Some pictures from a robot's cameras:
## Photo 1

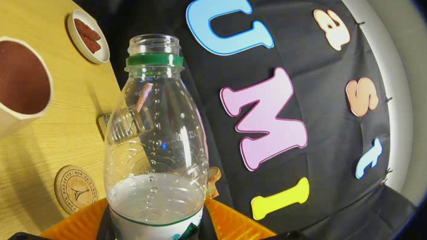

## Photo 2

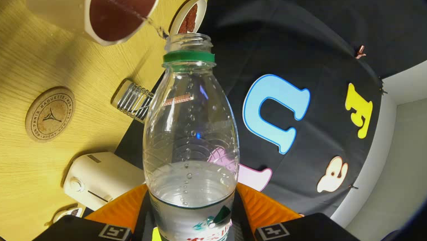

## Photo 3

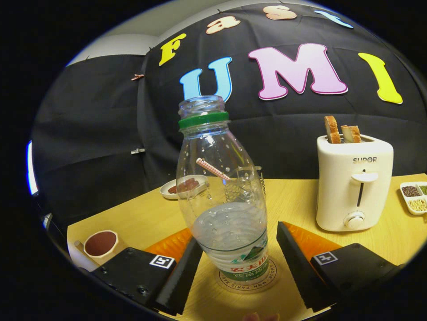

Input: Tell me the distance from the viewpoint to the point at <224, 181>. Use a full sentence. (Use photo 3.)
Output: The camera sees the point at <224, 181> at a depth of 8.0 centimeters.
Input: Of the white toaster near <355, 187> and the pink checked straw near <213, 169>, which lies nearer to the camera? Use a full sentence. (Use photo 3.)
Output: The nearer to the camera, of the white toaster near <355, 187> and the pink checked straw near <213, 169>, is the pink checked straw.
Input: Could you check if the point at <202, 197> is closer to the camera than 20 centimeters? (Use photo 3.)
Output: yes
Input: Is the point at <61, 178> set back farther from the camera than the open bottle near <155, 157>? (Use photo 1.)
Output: yes
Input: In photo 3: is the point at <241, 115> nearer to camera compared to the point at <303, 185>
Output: no
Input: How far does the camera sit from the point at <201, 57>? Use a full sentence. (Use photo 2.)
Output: The z-distance from the camera to the point at <201, 57> is 9.5 centimeters.
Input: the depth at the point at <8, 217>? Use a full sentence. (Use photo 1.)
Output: Seen from the camera, the point at <8, 217> lies at a depth of 9.1 centimeters.
